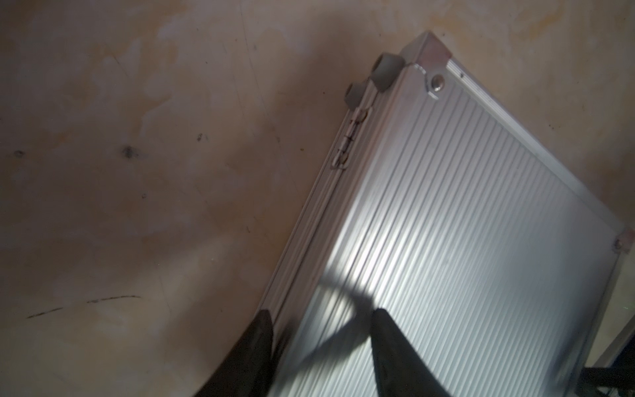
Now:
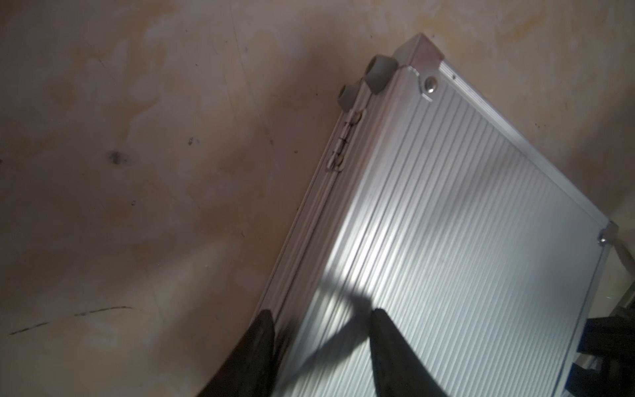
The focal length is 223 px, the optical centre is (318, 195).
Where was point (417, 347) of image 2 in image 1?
[419, 348]
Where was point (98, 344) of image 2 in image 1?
[108, 330]
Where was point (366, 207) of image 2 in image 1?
[369, 205]
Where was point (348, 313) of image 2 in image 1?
[349, 311]
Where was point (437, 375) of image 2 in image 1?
[439, 376]
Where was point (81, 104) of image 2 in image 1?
[96, 100]
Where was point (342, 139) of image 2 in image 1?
[348, 137]
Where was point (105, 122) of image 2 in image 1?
[118, 118]
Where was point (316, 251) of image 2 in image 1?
[318, 247]
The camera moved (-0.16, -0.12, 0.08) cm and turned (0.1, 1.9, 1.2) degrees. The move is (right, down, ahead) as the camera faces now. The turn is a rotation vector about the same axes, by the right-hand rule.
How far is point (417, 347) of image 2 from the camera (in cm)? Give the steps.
Match in image 1: (419, 348)
Lens distortion: small, but non-square pixels can throw off triangulation
Depth by eye ~ 10.1 cm
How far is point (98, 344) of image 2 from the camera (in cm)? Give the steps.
Match in image 1: (108, 330)
Lens distortion: small, but non-square pixels can throw off triangulation
Depth by eye ~ 11.4 cm
